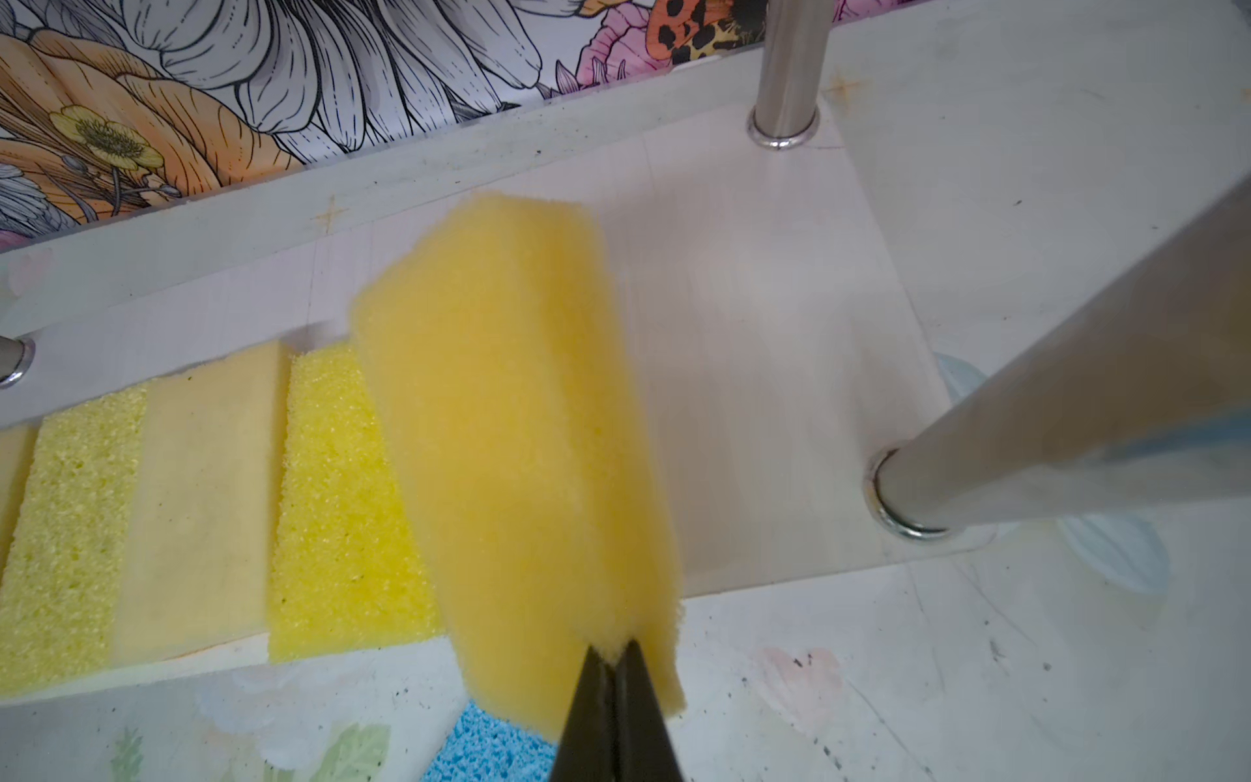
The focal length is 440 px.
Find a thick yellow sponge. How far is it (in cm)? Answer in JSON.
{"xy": [349, 595], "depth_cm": 15.8}
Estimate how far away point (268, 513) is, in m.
0.174
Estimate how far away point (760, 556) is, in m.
0.152
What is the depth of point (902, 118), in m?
0.265
